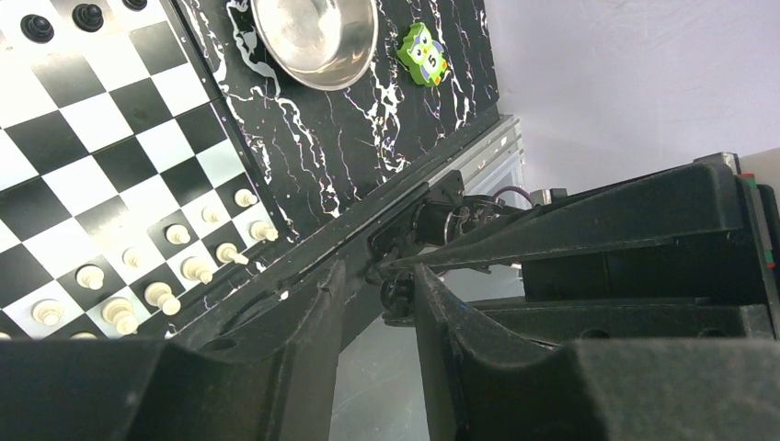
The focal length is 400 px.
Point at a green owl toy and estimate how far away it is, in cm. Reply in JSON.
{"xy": [420, 52], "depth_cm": 48.8}
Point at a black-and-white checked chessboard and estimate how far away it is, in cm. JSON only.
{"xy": [120, 155], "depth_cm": 28.8}
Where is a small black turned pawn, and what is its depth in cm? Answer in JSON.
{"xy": [36, 27], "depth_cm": 24.4}
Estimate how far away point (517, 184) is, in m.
0.742
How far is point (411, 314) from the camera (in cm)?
16.3
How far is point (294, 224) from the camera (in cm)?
42.2
